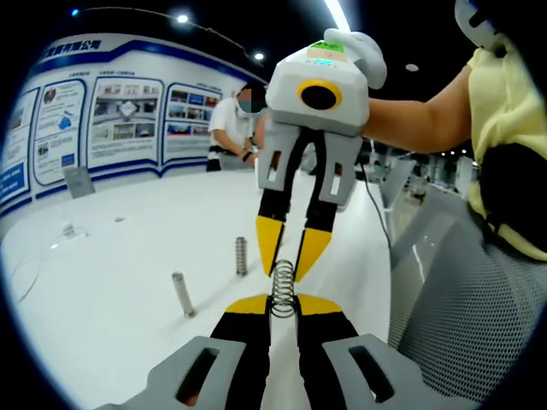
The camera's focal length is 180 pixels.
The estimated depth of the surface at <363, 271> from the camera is 27 cm.
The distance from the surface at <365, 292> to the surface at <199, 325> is 22 cm.
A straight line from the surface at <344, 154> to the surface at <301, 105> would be 5 cm long.
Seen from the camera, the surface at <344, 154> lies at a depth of 13 cm.
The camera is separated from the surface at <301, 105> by 11 cm.
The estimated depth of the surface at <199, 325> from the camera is 15 cm.
